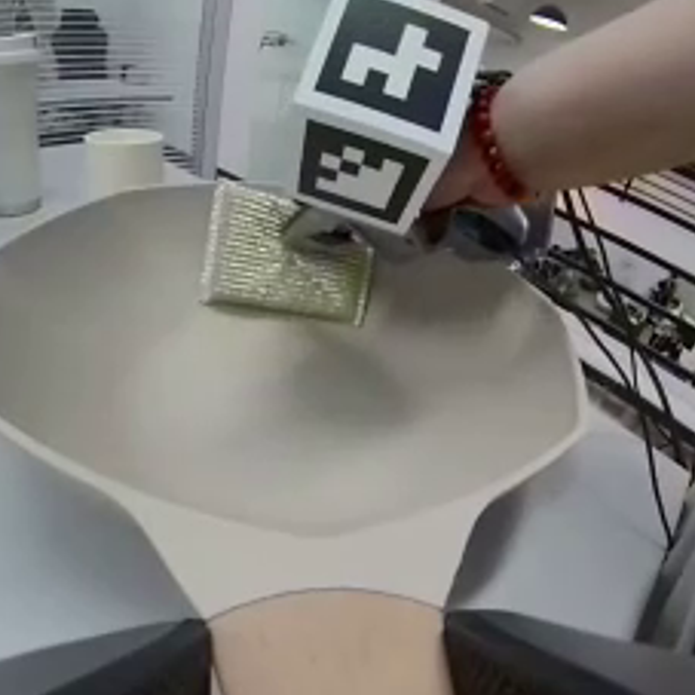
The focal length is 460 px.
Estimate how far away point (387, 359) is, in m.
0.33
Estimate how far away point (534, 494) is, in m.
0.27
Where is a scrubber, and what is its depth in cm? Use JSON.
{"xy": [283, 255], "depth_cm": 34.1}
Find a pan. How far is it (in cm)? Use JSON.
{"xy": [258, 405], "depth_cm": 28.5}
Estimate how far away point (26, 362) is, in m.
0.21
